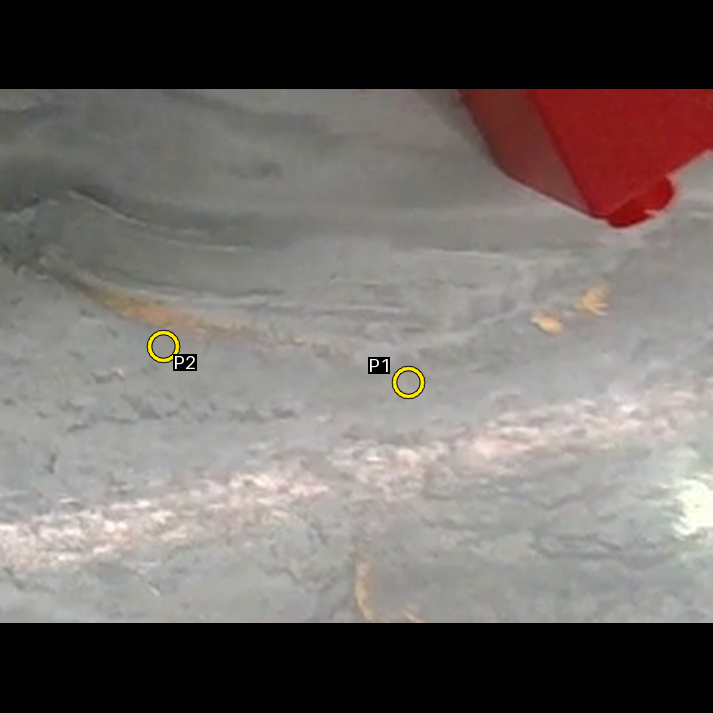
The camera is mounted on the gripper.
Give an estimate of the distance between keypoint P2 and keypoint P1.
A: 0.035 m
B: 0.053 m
A
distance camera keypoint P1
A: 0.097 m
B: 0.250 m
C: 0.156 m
C
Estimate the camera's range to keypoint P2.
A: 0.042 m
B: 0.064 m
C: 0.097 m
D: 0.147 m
D
